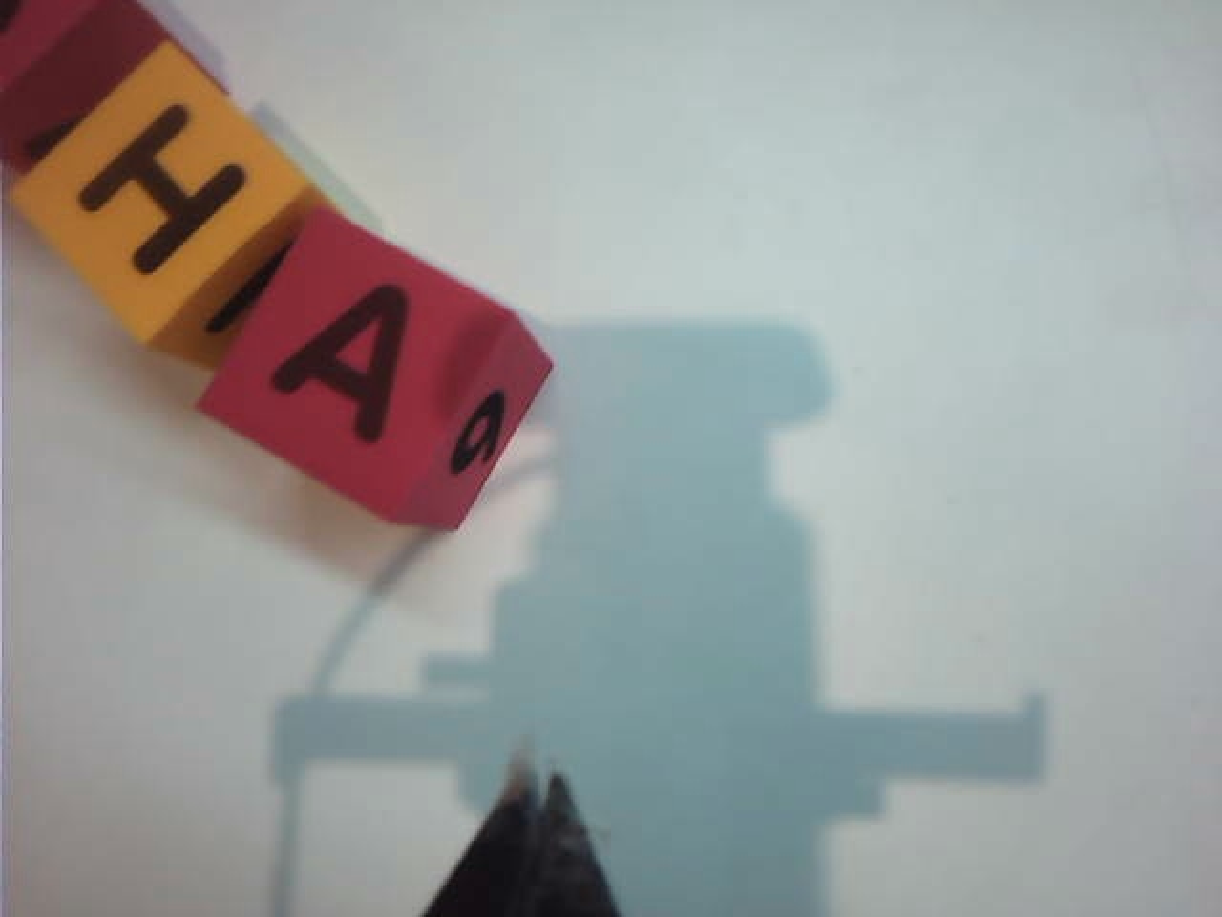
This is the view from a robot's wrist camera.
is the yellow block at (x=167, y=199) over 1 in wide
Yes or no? Yes.
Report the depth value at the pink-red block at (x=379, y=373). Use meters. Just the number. 0.181
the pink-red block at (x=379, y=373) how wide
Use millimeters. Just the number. 65
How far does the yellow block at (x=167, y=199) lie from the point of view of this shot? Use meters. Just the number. 0.189
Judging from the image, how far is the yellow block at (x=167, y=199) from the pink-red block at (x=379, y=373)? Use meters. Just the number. 0.062
